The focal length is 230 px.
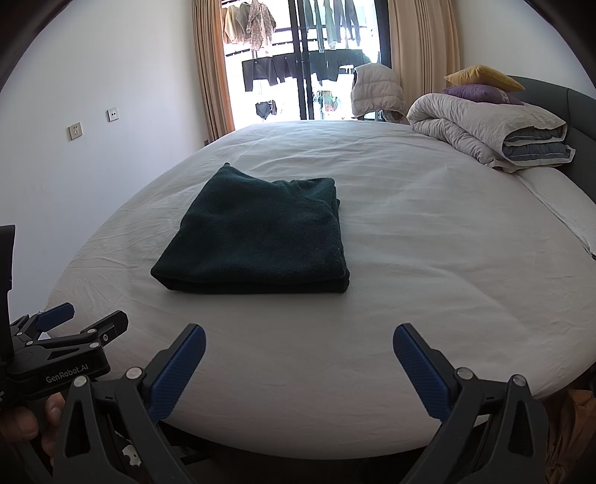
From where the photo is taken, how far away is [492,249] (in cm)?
28.6

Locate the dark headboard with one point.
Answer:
(574, 112)

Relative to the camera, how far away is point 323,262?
0.798 ft

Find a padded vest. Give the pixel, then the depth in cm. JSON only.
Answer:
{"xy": [376, 89], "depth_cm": 162.4}

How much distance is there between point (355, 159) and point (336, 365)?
1.969ft

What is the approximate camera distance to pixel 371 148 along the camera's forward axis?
2.372 feet

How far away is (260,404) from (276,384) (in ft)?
0.082

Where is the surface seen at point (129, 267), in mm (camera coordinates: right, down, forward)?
(-294, 14, 318)

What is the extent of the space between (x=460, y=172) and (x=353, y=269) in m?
0.624

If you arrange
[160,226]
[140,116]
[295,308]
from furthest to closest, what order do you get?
[140,116] → [160,226] → [295,308]

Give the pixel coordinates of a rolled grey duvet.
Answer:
(492, 130)

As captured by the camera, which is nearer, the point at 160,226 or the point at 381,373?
the point at 381,373

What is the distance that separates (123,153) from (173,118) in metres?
0.704

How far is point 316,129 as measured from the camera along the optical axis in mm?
1077

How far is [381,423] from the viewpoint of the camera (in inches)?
5.93

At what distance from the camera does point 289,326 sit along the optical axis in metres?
0.231

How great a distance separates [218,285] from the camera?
0.276 m

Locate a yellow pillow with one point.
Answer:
(484, 76)

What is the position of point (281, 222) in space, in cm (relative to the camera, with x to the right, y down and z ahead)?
(-2.5, -4.9, 30.7)

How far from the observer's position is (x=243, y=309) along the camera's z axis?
0.251 metres

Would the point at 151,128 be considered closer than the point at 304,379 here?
No
